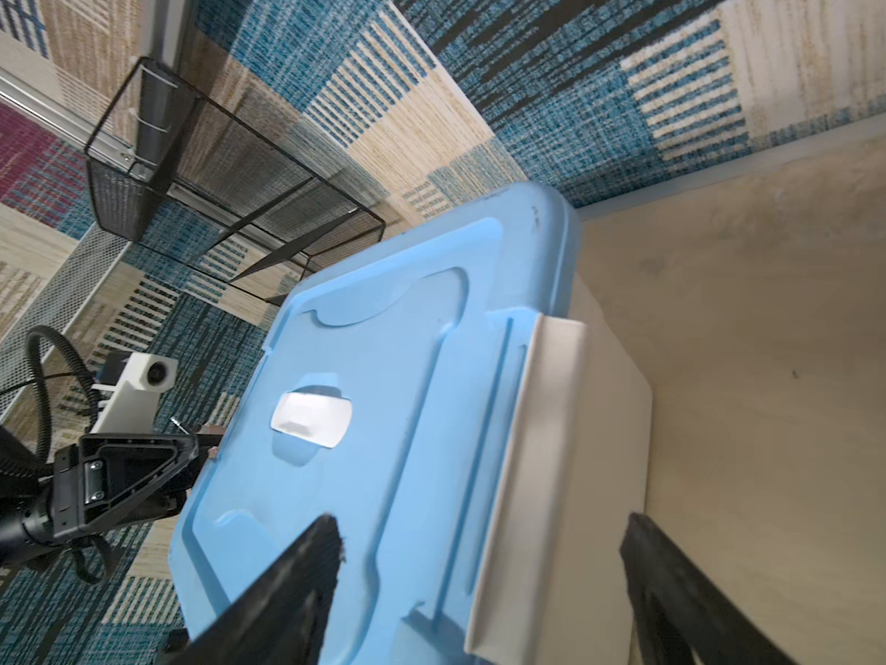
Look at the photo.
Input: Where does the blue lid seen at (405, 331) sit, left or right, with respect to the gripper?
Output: left
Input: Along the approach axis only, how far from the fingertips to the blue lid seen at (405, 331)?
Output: around 112 millimetres
